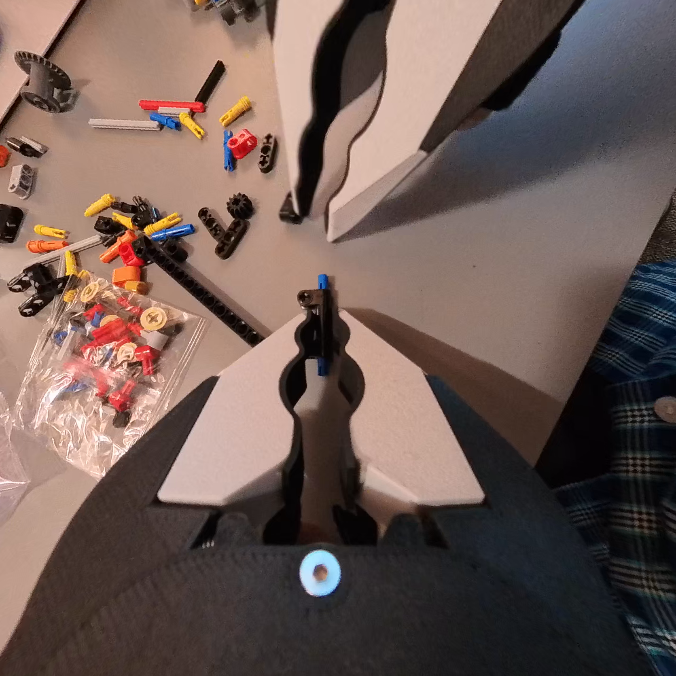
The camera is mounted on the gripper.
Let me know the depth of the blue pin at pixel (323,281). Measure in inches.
6.1

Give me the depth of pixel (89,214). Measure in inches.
7.6

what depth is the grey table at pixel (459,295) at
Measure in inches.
5.8

